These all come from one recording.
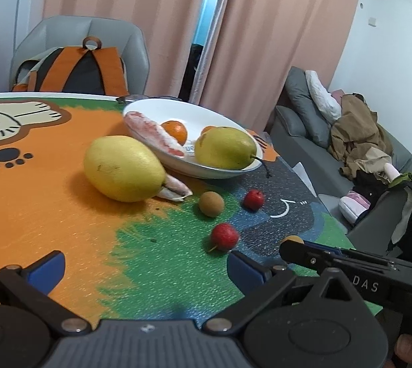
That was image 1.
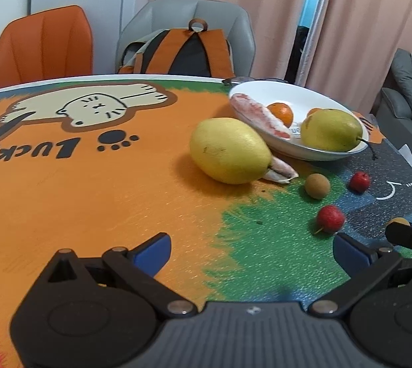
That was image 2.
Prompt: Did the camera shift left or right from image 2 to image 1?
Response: right

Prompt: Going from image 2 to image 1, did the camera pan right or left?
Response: right

